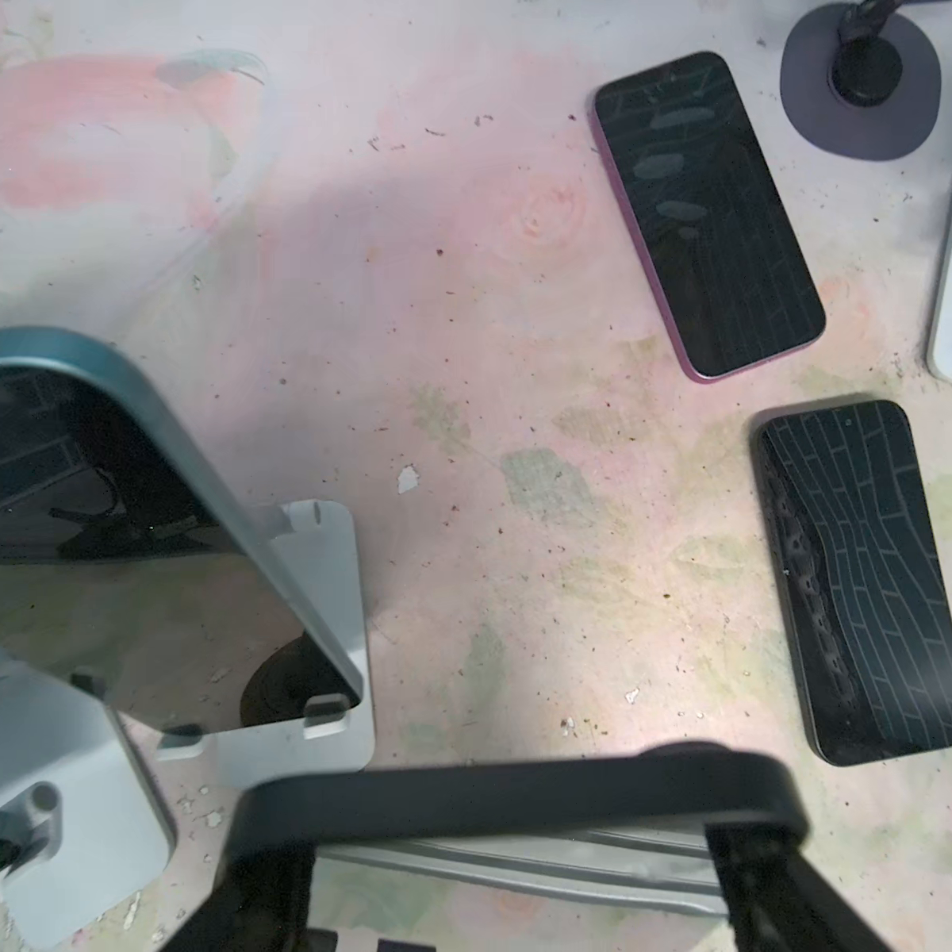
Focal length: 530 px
- width across the phone located at (735, 289): 7.4cm
- the phone located at (735, 289) maximum length: 14.7cm
- the phone located at (735, 289) depth (from camera): 25.4cm
